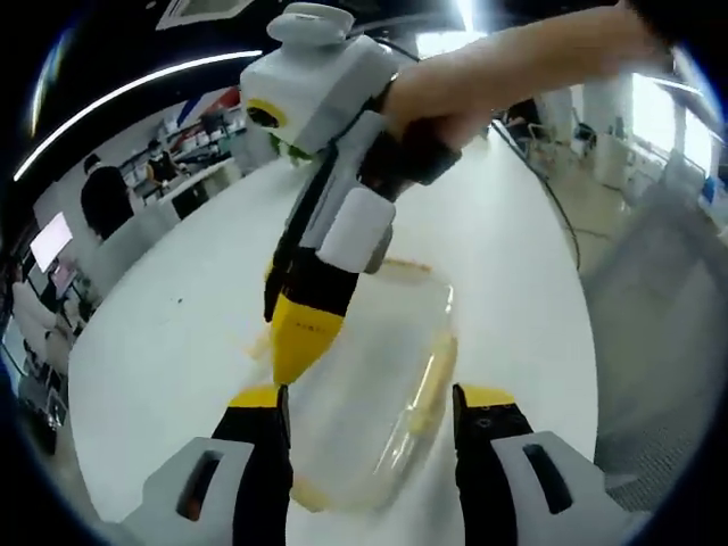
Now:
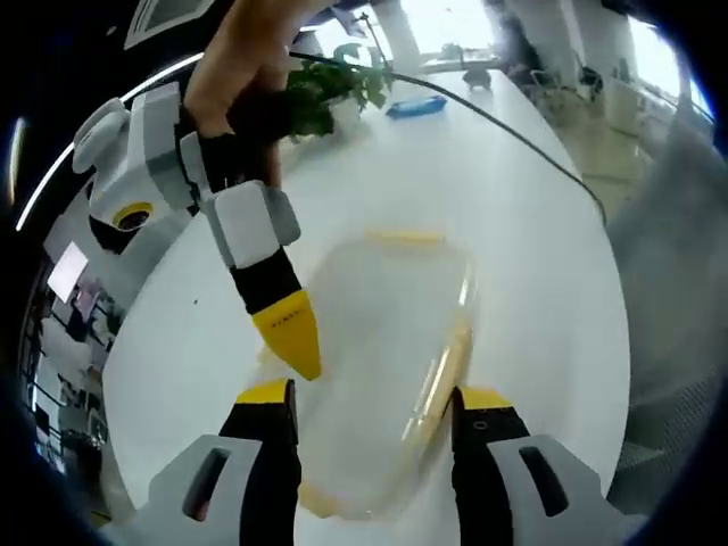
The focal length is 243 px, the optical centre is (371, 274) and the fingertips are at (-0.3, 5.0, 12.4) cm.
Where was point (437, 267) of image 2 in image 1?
[422, 293]
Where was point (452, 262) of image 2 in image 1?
[436, 289]
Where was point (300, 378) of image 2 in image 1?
[291, 382]
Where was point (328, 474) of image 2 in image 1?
[313, 472]
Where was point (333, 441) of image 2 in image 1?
[321, 440]
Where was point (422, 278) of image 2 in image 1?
[409, 300]
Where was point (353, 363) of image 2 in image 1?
[343, 369]
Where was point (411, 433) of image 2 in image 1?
[399, 433]
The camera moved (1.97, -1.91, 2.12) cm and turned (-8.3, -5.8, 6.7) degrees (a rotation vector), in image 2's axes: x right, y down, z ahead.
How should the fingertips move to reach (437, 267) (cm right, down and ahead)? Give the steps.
In image 1: (422, 293)
Lens distortion: small
Corrected for the turn = (422, 293) rotated by (8.3, 5.8, -6.7) degrees = (448, 250)
Disparity in y = 250 - 267 = -17 px
Pixels from centre = 250 - 274 = -24 px
Depth = (focal length · move down - pixels from centre · move ahead) / disparity = (243 · (-1.91) - (-24) · 2.12) / (-17) = (-464.13 - (-50.88)) / (-17) = -413.25 / (-17) = 24.3 cm
Right of the camera ≈ 6.8 cm
Down from the camera ≈ -0.7 cm
Offset = (right, down, depth) - fingertips = (6.8, -0.7, 24.3) - (-0.3, 5.0, 12.4) = (7.1, -5.7, 11.9) cm
Between the fingers? no
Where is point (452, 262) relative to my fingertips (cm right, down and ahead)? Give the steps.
In image 1: (436, 289)
Lens distortion: small
Corrected for the turn = (436, 289) rotated by (8.3, 5.8, -6.7) degrees = (463, 244)
Disparity in y = 244 - 262 = -18 px
Pixels from centre = 244 - 274 = -30 px
Depth = (focal length · move down - pixels from centre · move ahead) / disparity = (243 · (-1.91) - (-30) · 2.12) / (-18) = (-464.13 - (-63.6)) / (-18) = -400.53 / (-18) = 22.3 cm
Right of the camera ≈ 7.7 cm
Down from the camera ≈ -1.2 cm
Offset = (right, down, depth) - fingertips = (7.7, -1.2, 22.3) - (-0.3, 5.0, 12.4) = (8.0, -6.2, 9.9) cm
Between the fingers? no
